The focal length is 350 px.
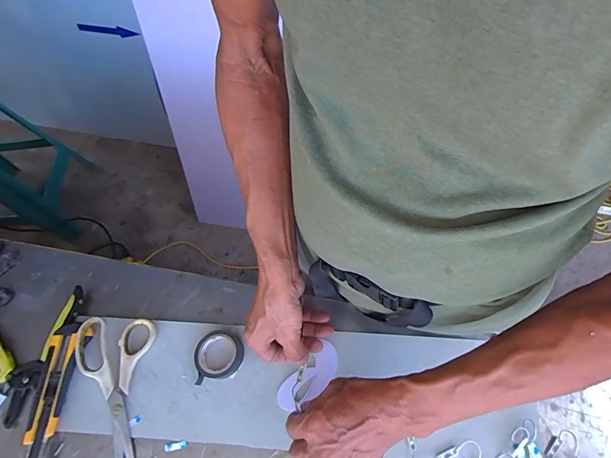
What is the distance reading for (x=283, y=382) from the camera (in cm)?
45.1

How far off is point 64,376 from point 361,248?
1.384 feet

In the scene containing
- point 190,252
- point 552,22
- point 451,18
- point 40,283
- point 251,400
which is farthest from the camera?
point 190,252

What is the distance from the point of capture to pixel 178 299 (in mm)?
520

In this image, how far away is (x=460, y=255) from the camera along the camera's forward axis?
0.27m

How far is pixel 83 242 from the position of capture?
4.736 ft

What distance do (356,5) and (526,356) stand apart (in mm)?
291

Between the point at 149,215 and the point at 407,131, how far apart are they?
4.612ft

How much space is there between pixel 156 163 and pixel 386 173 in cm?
153.7

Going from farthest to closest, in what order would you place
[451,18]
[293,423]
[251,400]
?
[251,400] → [293,423] → [451,18]

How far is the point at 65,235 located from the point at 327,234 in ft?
4.65

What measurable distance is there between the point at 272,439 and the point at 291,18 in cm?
43.6

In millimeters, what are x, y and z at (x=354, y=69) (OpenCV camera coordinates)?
(32, -103, 225)

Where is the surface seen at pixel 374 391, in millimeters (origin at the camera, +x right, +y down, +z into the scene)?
(66, 155, 332)

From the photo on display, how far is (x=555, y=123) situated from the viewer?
0.589ft

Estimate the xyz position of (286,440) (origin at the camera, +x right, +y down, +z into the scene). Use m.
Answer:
(-0.020, 0.252, 0.424)

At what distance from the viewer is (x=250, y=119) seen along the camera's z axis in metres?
0.38

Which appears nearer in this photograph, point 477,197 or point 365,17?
point 365,17

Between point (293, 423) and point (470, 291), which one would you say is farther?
point (293, 423)

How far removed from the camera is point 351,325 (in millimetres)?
498

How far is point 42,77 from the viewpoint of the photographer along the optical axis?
4.874 feet

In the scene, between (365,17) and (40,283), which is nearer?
(365,17)

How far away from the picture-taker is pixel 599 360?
10.03 inches
